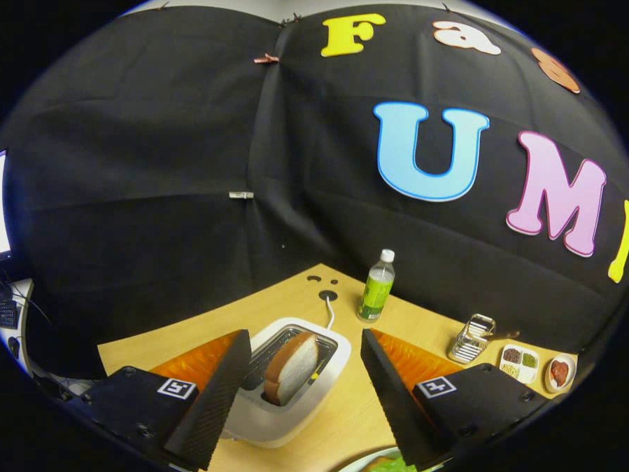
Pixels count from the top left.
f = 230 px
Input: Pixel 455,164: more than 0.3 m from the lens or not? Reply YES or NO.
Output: YES
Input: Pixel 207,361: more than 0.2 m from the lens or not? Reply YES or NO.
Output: NO
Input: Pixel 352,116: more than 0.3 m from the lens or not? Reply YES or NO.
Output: YES
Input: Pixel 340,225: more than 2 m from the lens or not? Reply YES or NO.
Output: NO
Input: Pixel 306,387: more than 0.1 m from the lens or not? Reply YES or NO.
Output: YES
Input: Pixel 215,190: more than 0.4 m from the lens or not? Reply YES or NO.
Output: YES
